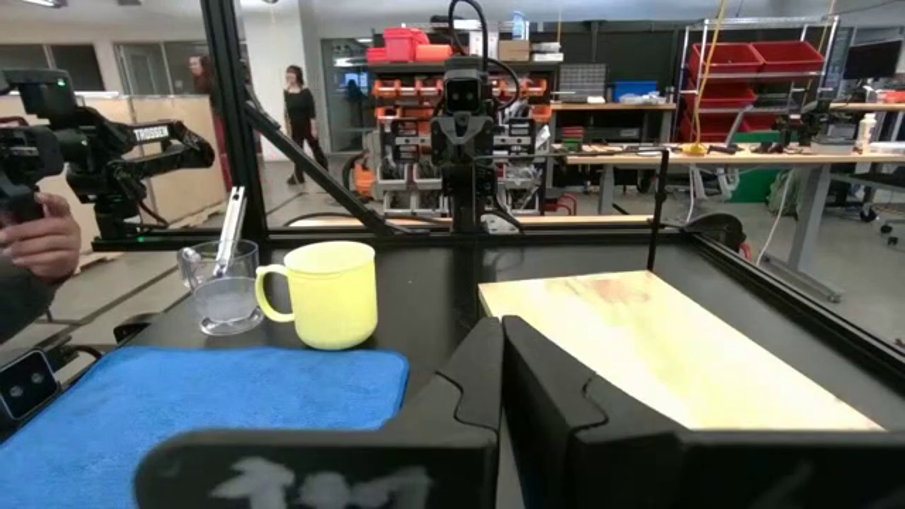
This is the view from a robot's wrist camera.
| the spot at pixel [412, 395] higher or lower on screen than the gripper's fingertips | lower |
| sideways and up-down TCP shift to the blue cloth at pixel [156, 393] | left: 267 mm, down: 192 mm |
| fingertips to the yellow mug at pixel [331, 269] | 370 mm |
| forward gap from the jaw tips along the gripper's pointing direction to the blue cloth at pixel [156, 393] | 223 mm |
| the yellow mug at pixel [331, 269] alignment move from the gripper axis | left: 134 mm, down: 118 mm |
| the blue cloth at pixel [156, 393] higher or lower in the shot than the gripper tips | lower |
